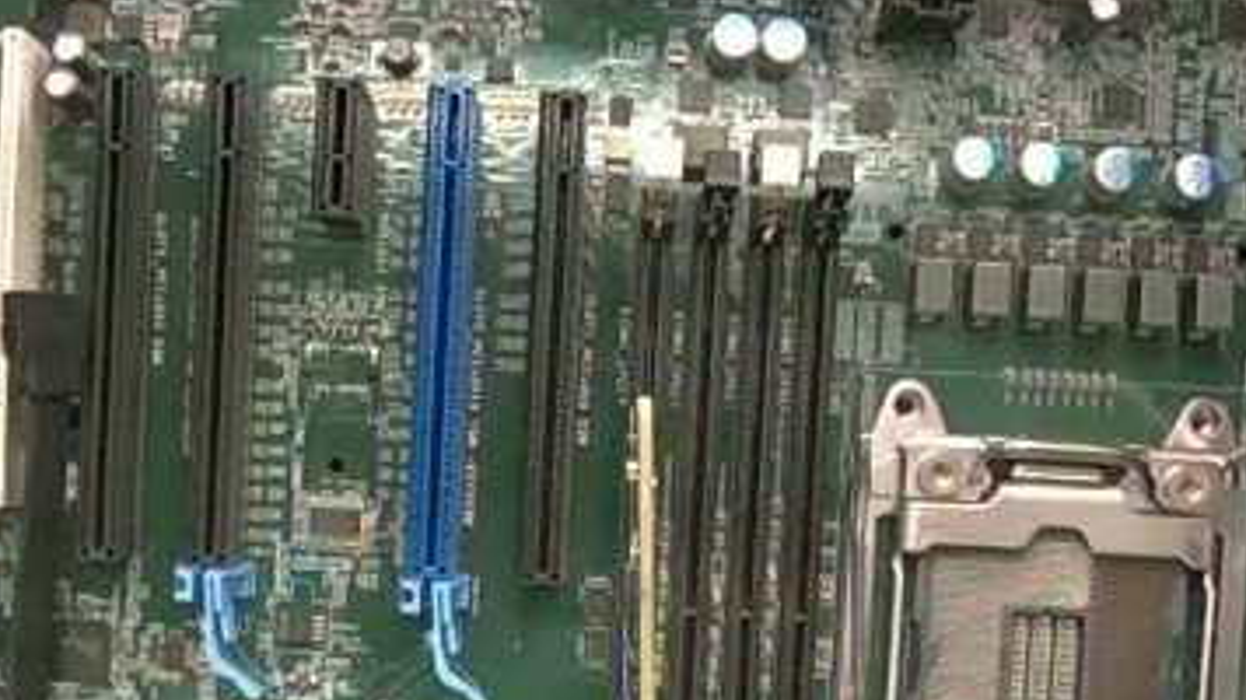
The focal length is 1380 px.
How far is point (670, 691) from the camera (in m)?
0.258
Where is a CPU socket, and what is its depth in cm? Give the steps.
Position in the image: (1048, 589)
Endpoints: (842, 650), (1241, 669)
Size in pixels = √((1241 − 842)² + (669 − 650)²) = 399 px
Actual size ≈ 7.6 cm
Distance = focal length × actual size / size in pixels = 1380 × 7.6 / 399 = 26.3 cm
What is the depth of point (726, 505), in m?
0.258
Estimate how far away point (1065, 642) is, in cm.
25.9
